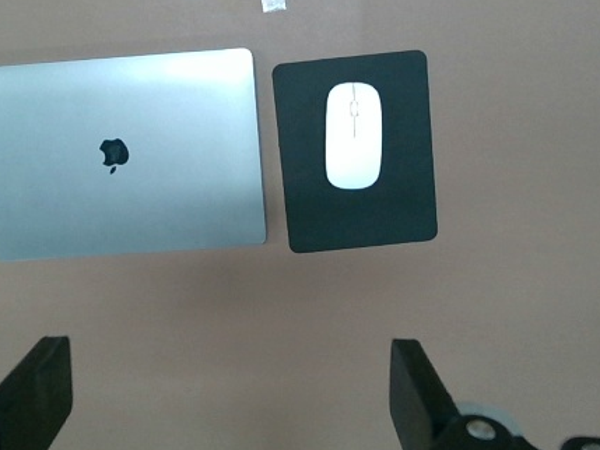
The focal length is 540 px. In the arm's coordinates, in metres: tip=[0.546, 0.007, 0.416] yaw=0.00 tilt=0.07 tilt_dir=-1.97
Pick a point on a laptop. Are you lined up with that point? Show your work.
Laptop: at (111, 155)
Where the gripper would land: (266, 146)
Gap right in the image ≈ -0.165 m
Gap up in the image ≈ -0.006 m
Image right, in the arm's axes = (cos(yaw), sin(yaw)) = (cos(0.00), sin(0.00)) = (1.000, 0.000)
Image up, in the arm's axes = (-sin(yaw), cos(yaw)) = (0.000, 1.000)
Move = gap right × image right + gap up × image up = -0.165 × (1.000, 0.000) + (-0.006) × (0.000, 1.000) = (-0.165, -0.006) m
New position = tip + move = (0.546, 0.007) + (-0.165, -0.006) = (0.381, 0.001) m
Length of the move = √((-0.165)² + (-0.006)²) = 0.165 m
Lined up (within 0.02 m)? 0.165 ≥ 0.02, so no
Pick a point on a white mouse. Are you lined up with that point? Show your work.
White mouse: at (353, 155)
Where the gripper would land: (266, 146)
Gap right in the image ≈ 0.093 m
Gap up in the image ≈ -0.011 m
Image right, in the arm's axes = (cos(yaw), sin(yaw)) = (cos(0.00), sin(0.00)) = (1.000, 0.000)
Image up, in the arm's axes = (-sin(yaw), cos(yaw)) = (0.000, 1.000)
Move = gap right × image right + gap up × image up = 0.093 × (1.000, 0.000) + (-0.011) × (0.000, 1.000) = (0.093, -0.011) m
New position = tip + move = (0.546, 0.007) + (0.093, -0.011) = (0.639, -0.004) m
Length of the move = √(0.093² + (-0.011)²) = 0.094 m
Lined up (within 0.02 m)? 0.094 ≥ 0.02, so no
